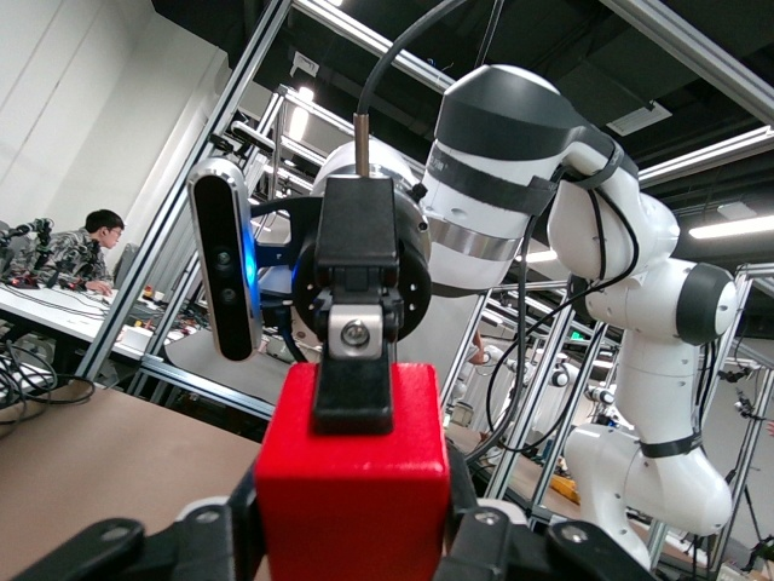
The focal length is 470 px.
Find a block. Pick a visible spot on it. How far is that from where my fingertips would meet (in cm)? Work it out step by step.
Where the fingertips would meet: pixel (361, 473), depth ≈ 16.4 cm
Block: pixel (351, 484), depth ≈ 12.1 cm
Forward = object depth - fingertip depth = 12.1 - 16.4 = -4.3 cm
Right of the fingertips ≈ 0.0 cm
Down from the fingertips ≈ -1.3 cm
Straight-line distance = √(forward² + right² + down²) = √((-4.3)² + 0.0² + (-1.3)²) = 4.5 cm
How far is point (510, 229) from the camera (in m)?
0.392
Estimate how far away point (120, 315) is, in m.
1.196
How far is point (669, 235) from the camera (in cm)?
62.3
